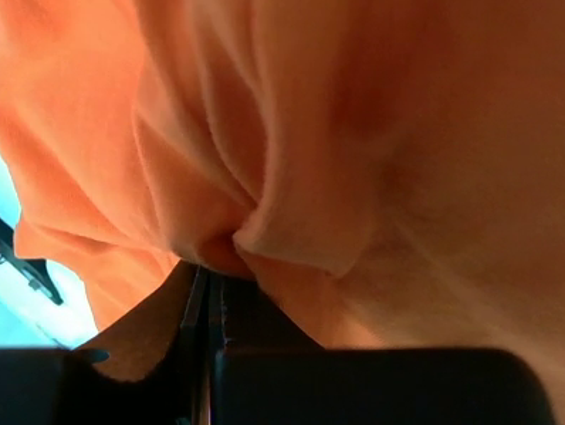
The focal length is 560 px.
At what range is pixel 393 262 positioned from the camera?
0.397 feet

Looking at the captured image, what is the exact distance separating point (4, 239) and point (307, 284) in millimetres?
335

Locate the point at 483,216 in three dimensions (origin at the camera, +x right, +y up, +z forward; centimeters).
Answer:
(3.5, -0.1, 10.3)

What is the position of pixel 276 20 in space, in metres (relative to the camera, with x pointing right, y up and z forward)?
(-0.001, 0.032, 0.091)

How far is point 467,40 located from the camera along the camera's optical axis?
0.086 m

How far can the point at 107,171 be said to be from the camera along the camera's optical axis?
0.508ft

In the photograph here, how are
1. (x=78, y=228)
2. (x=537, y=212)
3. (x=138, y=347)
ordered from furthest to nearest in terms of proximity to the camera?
1. (x=78, y=228)
2. (x=537, y=212)
3. (x=138, y=347)

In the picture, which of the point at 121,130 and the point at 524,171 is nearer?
the point at 524,171

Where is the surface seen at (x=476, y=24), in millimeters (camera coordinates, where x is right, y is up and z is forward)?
(29, 28, 83)

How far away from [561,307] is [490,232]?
19mm

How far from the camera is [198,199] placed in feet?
0.406

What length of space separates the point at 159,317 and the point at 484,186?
5.9 centimetres

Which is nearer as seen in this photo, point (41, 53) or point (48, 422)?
point (48, 422)

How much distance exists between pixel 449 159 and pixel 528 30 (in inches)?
1.03

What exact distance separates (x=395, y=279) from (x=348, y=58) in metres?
0.052

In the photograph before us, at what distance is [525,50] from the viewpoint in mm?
82

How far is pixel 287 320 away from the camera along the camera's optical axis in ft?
0.296

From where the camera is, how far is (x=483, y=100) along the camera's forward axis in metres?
0.089

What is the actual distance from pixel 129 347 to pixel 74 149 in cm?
9.9

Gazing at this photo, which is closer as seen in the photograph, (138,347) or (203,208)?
(138,347)

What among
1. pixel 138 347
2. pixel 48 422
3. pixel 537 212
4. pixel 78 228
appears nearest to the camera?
pixel 48 422

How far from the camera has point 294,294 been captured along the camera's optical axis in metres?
0.131

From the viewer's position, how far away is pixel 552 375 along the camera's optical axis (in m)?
0.119
